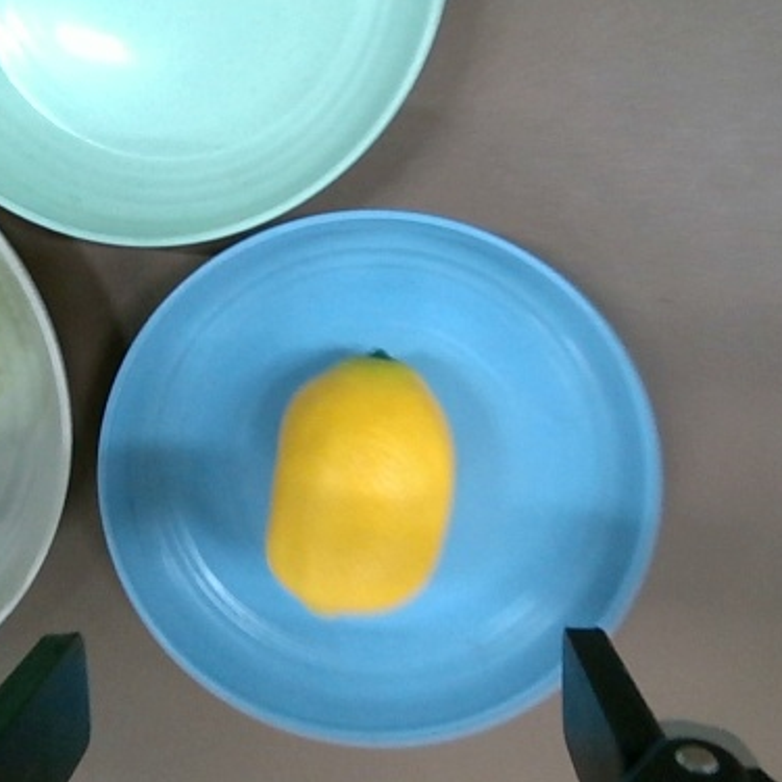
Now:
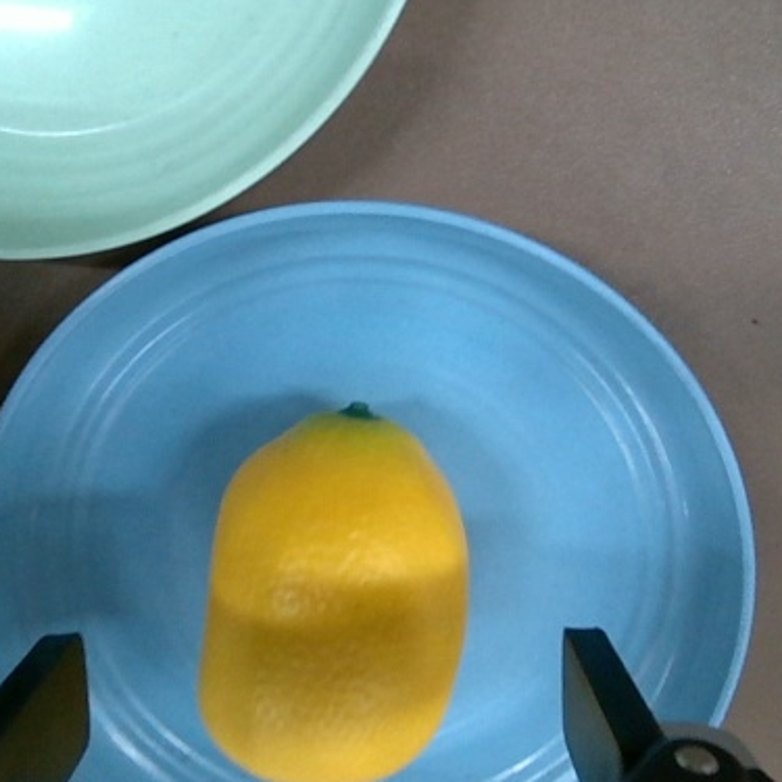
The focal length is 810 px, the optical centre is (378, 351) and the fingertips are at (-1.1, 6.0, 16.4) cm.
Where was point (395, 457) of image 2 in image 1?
[406, 386]
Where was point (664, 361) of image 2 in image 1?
[597, 330]
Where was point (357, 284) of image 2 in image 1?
[379, 269]
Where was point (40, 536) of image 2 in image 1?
[149, 449]
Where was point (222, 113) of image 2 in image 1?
[285, 145]
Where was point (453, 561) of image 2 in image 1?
[444, 457]
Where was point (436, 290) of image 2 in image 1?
[436, 274]
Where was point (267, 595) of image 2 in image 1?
[319, 474]
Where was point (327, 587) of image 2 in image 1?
[360, 469]
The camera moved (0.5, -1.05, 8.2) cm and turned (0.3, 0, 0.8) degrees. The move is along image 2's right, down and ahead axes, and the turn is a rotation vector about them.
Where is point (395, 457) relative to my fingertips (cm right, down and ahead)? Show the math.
In image 1: (406, 386)
Lens distortion: small
Without the rotation = (406, 386) rotated by (-0.3, 0, -0.8) degrees = (407, 390)
Disparity in y = 390 - 457 = -67 px
Pixels from centre = 390 - 351 = 39 px
Depth = (focal length × move down - pixels from centre × move ahead) / disparity = (810 × (-1.05) - 39 × 8.2) / (-67) = (-850.5 - 319.8) / (-67) = -1170.3 / (-67) = 17.5 cm
Right of the camera = (x - centre x) × depth / focal length = (395 - 378) × 17.5 / 810 = 0.4 cm
Down from the camera = (y - centre y) × depth / focal length = (457 - 351) × 17.5 / 810 = 2.3 cm
From the fingertips = (right, down, depth) - fingertips = (0.4, 2.3, 17.5) - (-1.1, 6.0, 16.4) = (1.5, -3.7, 1.1) cm
Between the fingers? no
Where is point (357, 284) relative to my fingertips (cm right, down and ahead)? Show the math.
In image 1: (379, 269)
Lens distortion: small
Without the rotation = (379, 269) rotated by (-0.3, 0, -0.8) degrees = (378, 273)
Disparity in x = 378 - 357 = 21 px
Pixels from centre = 378 - 378 = 0 px
Depth = (focal length × move right - pixels from centre × move ahead) / disparity = (810 × 0.5 - 0 × 8.2) / 21 = (405 - 0) / 21 = 405 / 21 = 19.3 cm
Right of the camera = (x - centre x) × depth / focal length = (357 - 378) × 19.3 / 810 = -0.5 cm
Down from the camera = (y - centre y) × depth / focal length = (284 - 351) × 19.3 / 810 = -1.6 cm
From the fingertips = (right, down, depth) - fingertips = (-0.5, -1.6, 19.3) - (-1.1, 6.0, 16.4) = (0.6, -7.6, 2.9) cm
Between the fingers? no
